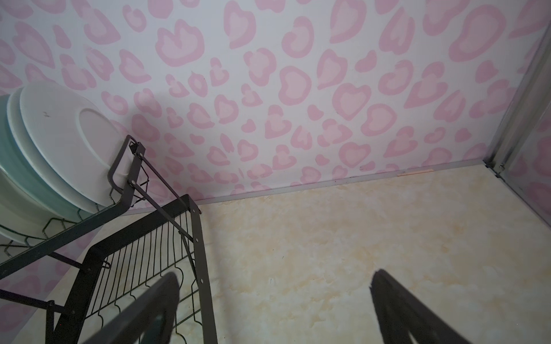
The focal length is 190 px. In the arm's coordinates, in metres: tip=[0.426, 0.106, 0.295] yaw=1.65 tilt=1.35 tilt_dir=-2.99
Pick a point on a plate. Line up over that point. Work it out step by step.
Plate: at (77, 140)
Spot straight below the gripper: below the picture
Offset right in the picture ≈ -0.257 m
Offset up in the picture ≈ 0.176 m
Picture right, in the arm's axes = (cos(yaw), sin(yaw)) = (cos(1.65), sin(1.65)) = (-0.079, 0.997)
Picture up, in the arm's axes = (-sin(yaw), cos(yaw)) = (-0.997, -0.079)
Move = offset right * picture right + offset up * picture up = -0.257 * (-0.079, 0.997) + 0.176 * (-0.997, -0.079) = (-0.155, -0.270) m
New position = tip + move = (0.426, 0.106) + (-0.155, -0.270) = (0.271, -0.164) m
Length of the move = sqrt((-0.155)^2 + (-0.270)^2) = 0.311 m
Already lined up (within 0.02 m)? 0.311 >= 0.02, so no
